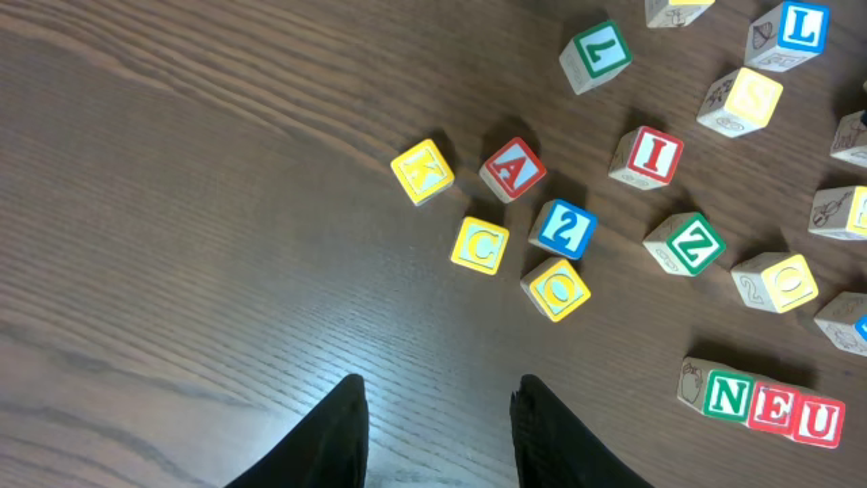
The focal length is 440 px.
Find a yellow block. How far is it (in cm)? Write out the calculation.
Location: (420, 167)
Edges: (409, 149), (436, 193)
Span in the image = √((436 − 409)² + (193 − 149)²) = 52 px
Physical span ≈ 3.2 cm
Depth = focal length × physical span ÷ span in the image = 440 × 3.2 ÷ 52 = 27.1 cm
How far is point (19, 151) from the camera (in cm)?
29.8
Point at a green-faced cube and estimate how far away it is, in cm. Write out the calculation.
Location: (598, 56)
Edges: (582, 32), (607, 81)
Span in the image = √((607 − 582)² + (81 − 32)²) = 55 px
Physical span ≈ 3.4 cm
Depth = focal length × physical span ÷ span in the image = 440 × 3.4 ÷ 55 = 27.2 cm
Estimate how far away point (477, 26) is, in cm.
30.2
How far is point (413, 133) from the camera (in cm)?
30.2
